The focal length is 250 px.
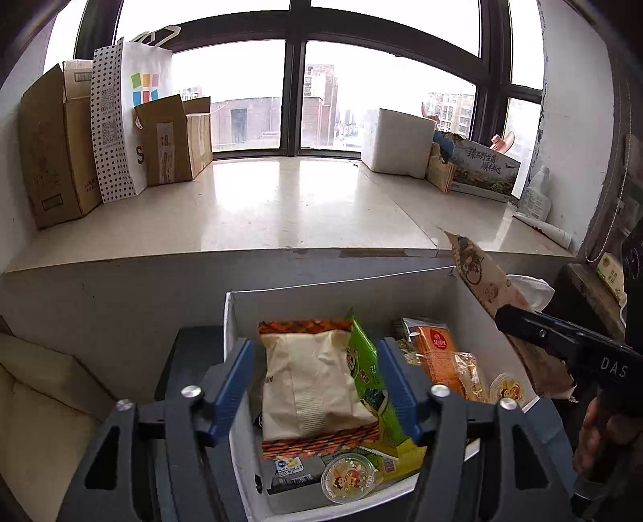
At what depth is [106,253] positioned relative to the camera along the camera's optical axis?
0.254 meters

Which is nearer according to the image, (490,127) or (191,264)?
(191,264)

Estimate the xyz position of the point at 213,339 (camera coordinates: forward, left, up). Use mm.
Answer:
(325, 148, -88)

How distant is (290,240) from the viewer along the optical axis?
29.6 cm

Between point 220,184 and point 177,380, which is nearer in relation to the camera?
point 177,380

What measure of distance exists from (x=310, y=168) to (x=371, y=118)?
0.754ft

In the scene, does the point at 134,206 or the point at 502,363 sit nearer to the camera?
the point at 502,363

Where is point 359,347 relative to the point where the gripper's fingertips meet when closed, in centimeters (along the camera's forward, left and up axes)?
(10.9, -4.3, -3.5)

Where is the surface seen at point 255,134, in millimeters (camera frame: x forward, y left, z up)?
(671, 196, 457)

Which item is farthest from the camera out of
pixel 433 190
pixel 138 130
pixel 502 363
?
pixel 433 190

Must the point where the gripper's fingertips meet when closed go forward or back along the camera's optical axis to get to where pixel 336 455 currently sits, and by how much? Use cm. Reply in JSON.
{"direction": "forward", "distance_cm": 4.0}

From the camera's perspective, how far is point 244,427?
6.92 inches

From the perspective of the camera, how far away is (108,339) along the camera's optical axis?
0.331 m

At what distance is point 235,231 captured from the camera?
1.004 feet

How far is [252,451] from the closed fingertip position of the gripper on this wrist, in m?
0.139

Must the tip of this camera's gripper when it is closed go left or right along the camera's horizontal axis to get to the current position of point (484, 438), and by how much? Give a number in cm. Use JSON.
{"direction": "right", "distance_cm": 5.9}

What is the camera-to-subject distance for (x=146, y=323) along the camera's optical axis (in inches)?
12.53

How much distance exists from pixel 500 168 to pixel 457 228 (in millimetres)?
415

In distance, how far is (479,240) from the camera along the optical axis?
13.91 inches

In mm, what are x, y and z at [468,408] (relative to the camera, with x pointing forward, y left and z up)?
(64, -52, -45)

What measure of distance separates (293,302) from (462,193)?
593mm

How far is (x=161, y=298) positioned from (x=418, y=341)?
335 mm

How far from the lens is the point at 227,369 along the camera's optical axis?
8.7 cm

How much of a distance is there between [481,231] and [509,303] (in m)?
0.327

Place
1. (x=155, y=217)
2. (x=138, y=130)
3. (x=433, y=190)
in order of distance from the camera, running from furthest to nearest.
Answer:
(x=433, y=190)
(x=138, y=130)
(x=155, y=217)

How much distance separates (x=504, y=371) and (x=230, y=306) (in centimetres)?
31.1

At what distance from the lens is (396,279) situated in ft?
0.911
